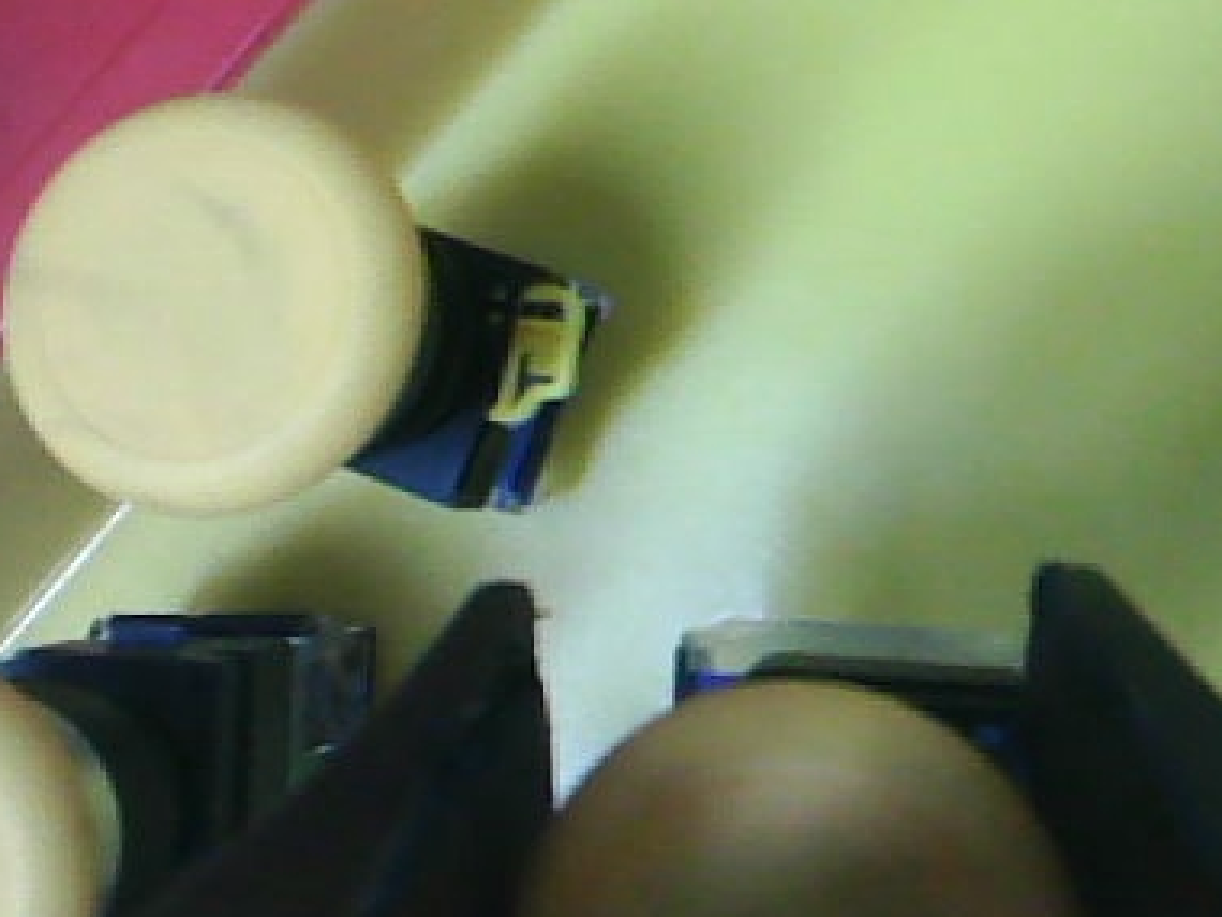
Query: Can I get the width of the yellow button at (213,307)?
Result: About 1.5 inches
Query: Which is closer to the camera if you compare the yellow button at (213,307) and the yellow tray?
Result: The yellow button
